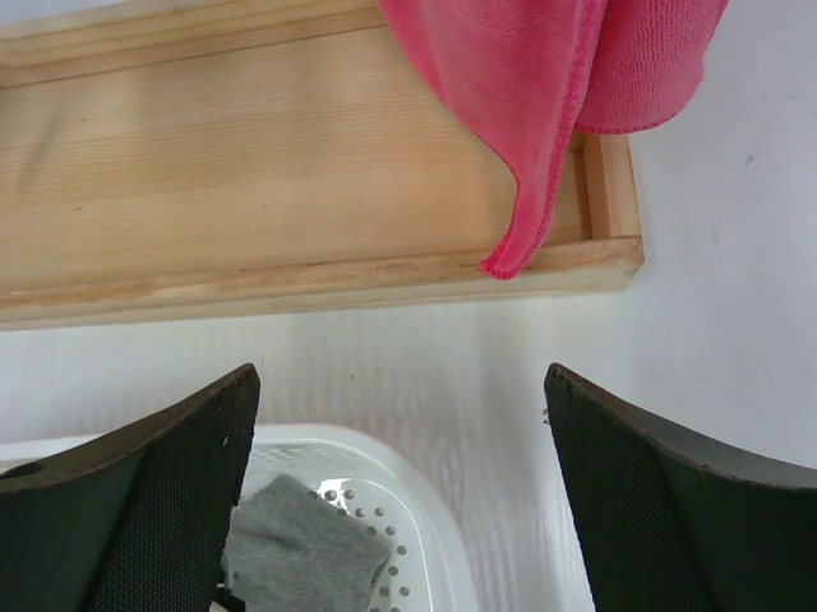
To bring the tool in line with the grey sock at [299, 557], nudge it left.
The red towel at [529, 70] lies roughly 14 cm from the fingertips.
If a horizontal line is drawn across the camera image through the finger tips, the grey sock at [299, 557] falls below it.
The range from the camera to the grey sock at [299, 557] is 28 cm.
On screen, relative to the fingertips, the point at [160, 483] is lower.
